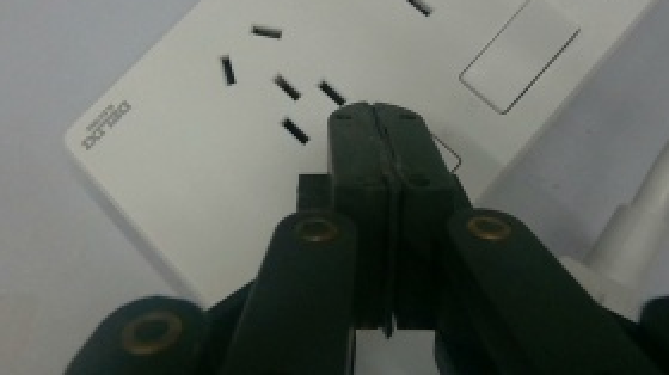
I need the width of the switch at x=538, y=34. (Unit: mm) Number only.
14
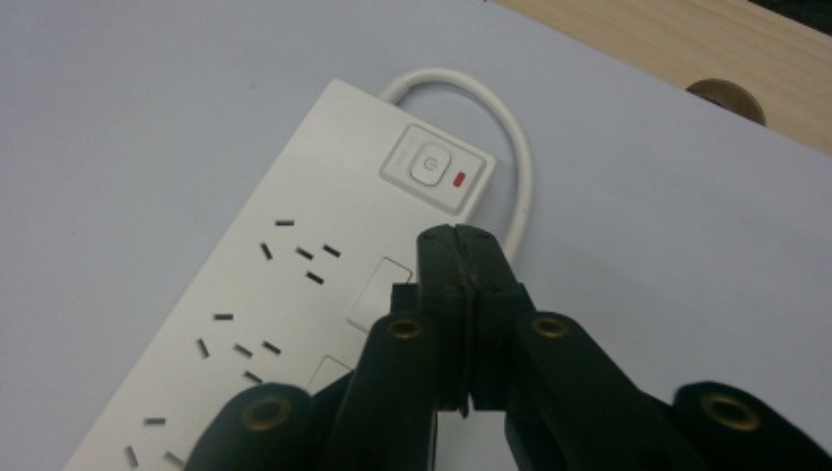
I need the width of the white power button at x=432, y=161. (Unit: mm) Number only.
13
